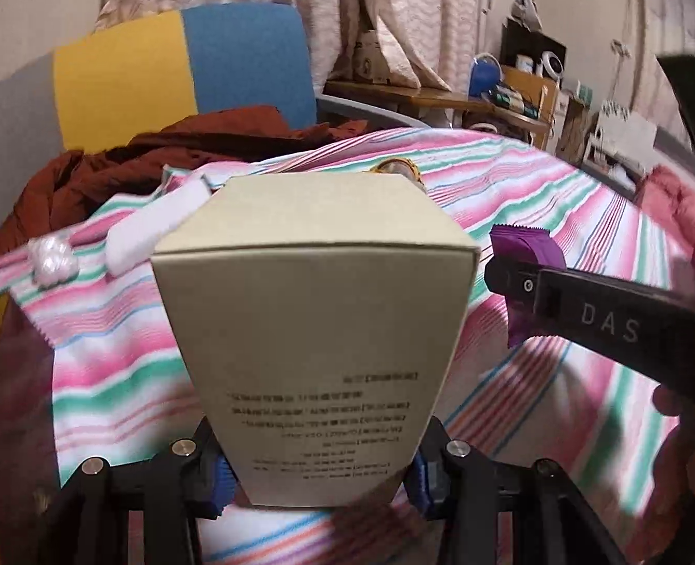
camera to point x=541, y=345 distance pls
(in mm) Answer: 179 mm
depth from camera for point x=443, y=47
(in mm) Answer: 1200 mm
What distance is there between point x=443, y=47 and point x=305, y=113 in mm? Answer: 913 mm
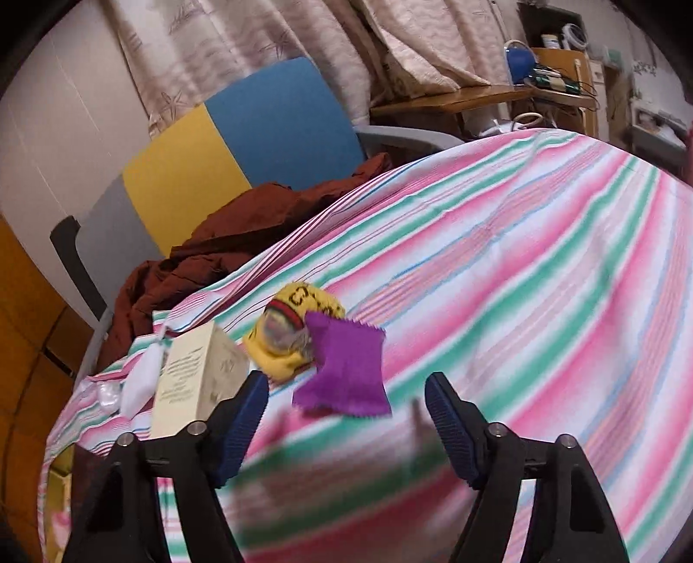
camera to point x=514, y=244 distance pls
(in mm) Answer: 186 mm
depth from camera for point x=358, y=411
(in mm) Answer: 144 mm
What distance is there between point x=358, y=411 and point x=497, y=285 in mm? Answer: 129 mm
